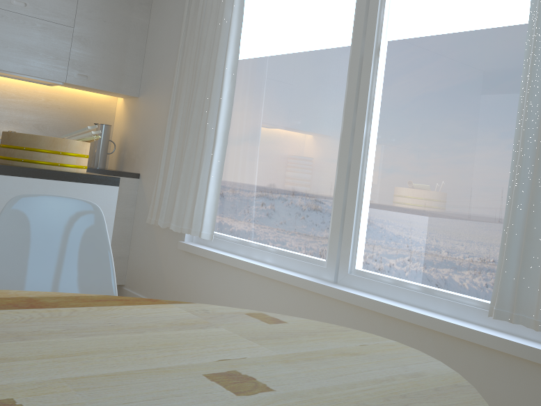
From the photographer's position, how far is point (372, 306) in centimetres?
283

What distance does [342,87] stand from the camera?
10.7ft

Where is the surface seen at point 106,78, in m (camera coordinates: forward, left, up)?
(4.69, 1.27, 0.96)

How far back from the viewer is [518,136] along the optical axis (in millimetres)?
2358

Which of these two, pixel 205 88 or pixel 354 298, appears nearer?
pixel 354 298

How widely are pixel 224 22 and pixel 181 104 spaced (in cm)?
66

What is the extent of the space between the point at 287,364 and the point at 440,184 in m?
1.91

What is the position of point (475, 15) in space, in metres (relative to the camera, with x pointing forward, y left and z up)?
(2.66, -0.91, 0.83)

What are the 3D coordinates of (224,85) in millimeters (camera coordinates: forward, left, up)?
(3840, 290, 742)

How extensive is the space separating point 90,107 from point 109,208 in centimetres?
260

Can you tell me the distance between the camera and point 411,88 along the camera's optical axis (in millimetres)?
2912

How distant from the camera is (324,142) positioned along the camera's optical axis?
3.34 meters

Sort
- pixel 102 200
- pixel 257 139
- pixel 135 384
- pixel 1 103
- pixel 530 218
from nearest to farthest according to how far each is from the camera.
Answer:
pixel 135 384
pixel 530 218
pixel 102 200
pixel 257 139
pixel 1 103

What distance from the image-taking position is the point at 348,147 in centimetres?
316

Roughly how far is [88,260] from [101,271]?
49mm

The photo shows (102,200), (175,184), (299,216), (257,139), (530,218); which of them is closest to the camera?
(530,218)

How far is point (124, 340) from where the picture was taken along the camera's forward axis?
3.41 feet

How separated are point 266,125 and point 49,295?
8.45ft

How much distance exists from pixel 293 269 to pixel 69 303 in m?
2.24

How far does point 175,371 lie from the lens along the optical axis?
0.92 metres

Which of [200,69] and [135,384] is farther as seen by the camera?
[200,69]

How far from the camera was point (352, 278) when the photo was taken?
121 inches

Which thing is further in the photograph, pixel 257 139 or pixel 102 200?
pixel 257 139
